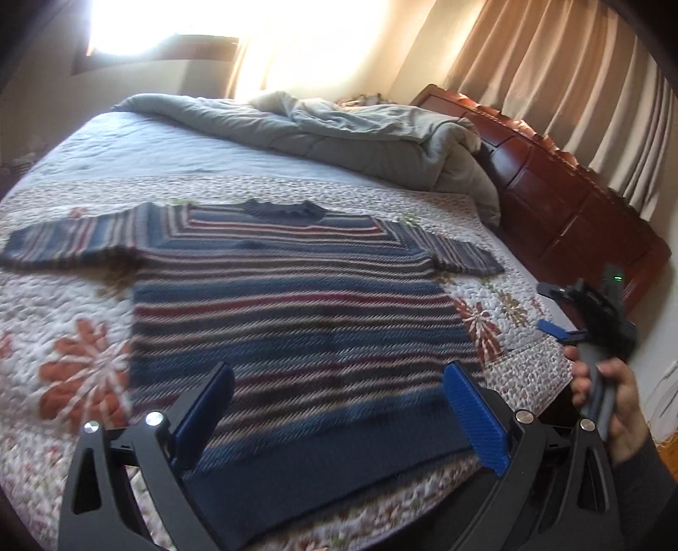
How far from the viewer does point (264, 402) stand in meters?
0.243

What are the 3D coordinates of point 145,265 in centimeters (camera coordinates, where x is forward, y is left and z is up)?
(28.6, 27.0, 3.3)

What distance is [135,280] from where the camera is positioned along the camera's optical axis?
0.270 metres

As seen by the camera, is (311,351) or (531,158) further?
(531,158)

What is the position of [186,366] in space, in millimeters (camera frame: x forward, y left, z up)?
(232, 162, -83)

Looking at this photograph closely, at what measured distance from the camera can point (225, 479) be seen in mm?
173

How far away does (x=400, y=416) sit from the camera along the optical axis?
284 millimetres

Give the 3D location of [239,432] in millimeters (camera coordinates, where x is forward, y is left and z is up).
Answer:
(211, 97, -140)

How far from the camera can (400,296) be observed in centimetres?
42.9

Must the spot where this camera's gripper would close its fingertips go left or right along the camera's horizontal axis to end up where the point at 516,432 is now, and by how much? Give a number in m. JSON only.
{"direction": "right", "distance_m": 0.060}

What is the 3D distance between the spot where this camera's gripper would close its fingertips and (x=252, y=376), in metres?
0.168

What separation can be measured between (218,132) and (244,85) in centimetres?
89.7

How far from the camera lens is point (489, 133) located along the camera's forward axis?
1035 mm

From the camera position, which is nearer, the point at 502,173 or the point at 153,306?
the point at 153,306

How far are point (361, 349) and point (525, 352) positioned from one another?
0.430m

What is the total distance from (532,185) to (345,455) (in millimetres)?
1251

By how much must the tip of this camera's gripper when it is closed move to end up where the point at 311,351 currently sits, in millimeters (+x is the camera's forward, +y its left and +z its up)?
(174, 33, -40)

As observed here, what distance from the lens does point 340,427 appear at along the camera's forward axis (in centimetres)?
25.4

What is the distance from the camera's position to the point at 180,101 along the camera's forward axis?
2.544 feet

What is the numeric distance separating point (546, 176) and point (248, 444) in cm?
134.6

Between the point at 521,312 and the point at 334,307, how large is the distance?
0.541 meters

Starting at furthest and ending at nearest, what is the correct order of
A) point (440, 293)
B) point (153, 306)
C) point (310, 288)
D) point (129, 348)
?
point (440, 293) → point (310, 288) → point (153, 306) → point (129, 348)

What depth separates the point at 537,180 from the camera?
84.0 centimetres

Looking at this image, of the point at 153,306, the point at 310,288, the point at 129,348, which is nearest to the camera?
the point at 129,348

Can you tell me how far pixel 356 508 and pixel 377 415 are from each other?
4.52 inches

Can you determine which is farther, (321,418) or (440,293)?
(440,293)

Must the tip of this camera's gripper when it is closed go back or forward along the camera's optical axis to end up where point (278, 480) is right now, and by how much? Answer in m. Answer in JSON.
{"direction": "forward", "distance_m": 0.061}
